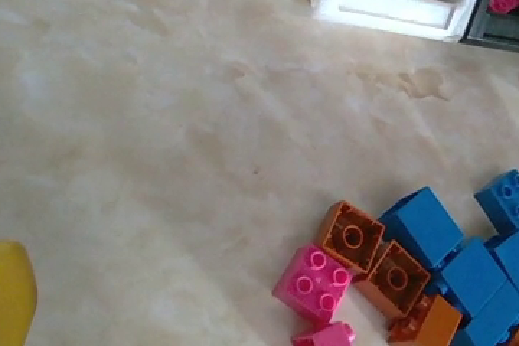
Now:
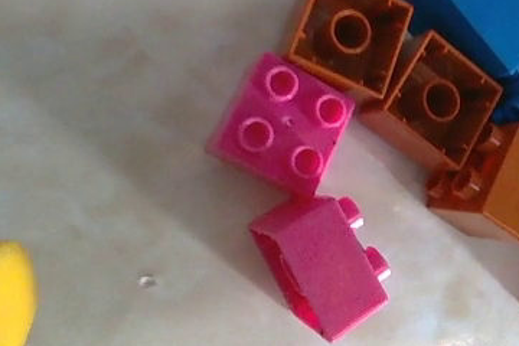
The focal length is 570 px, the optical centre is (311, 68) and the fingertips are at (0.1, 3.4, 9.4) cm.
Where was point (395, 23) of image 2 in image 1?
[375, 234]
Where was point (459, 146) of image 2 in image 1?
[405, 304]
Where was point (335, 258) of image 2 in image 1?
out of view
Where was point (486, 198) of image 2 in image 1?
[418, 333]
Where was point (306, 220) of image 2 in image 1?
[326, 331]
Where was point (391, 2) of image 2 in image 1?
[373, 222]
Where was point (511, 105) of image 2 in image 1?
[434, 285]
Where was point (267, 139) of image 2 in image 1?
[309, 288]
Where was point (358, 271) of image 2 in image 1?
out of view
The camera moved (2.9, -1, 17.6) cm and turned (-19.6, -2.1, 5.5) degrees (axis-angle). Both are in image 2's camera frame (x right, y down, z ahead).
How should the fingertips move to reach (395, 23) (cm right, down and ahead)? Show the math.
Same point in image 1: (375, 234)
Lens distortion: small
Corrected for the turn = (375, 234) rotated by (19.6, 2.1, -5.5) degrees = (400, 27)
Disparity in x = 400 - 395 = 5 px, too small to triangulate
Depth by eye ~ 17.5 cm
Right of the camera = (x - centre x) * depth / focal length = (395 - 311) * 17.5 / 570 = 2.6 cm
Down from the camera = (y - centre y) * depth / focal length = (23 - 68) * 17.5 / 570 = -1.4 cm
Offset = (right, down, depth) - fingertips = (2.6, -1.4, 17.5) - (0.1, 3.4, 9.4) = (2.5, -4.8, 8.1) cm
Between the fingers? no
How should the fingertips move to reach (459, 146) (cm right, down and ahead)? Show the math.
Same point in image 1: (405, 304)
Lens distortion: too large to triangulate
Depth by eye ~ 17.5 cm
Right of the camera = (x - centre x) * depth / focal length = (459 - 311) * 17.5 / 570 = 4.5 cm
Down from the camera = (y - centre y) * depth / focal length = (146 - 68) * 17.5 / 570 = 2.4 cm
Offset = (right, down, depth) - fingertips = (4.5, 2.4, 17.5) - (0.1, 3.4, 9.4) = (4.4, -1.0, 8.1) cm
Between the fingers? no
